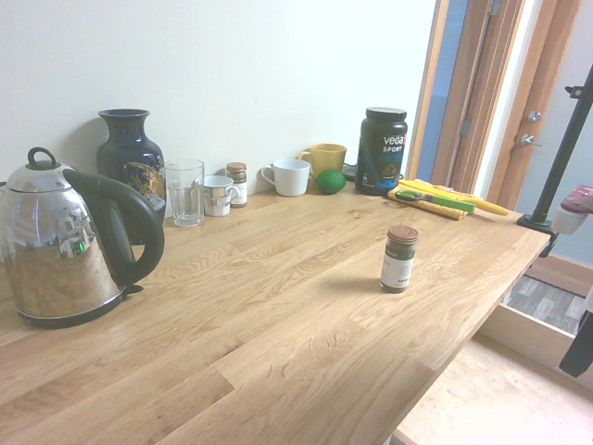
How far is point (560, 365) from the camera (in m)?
0.39
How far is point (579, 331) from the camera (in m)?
0.36
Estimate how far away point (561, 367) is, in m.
0.39
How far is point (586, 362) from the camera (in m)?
0.37
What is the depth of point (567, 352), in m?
0.38
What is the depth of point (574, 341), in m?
0.37
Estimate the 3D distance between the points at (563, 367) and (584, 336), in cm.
5.1
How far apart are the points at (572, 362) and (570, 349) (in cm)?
1.8
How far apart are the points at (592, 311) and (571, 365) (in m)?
0.11
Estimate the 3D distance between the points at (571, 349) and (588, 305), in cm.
9.2
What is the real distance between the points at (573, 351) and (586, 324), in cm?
4.0
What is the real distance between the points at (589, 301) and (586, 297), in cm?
0.5
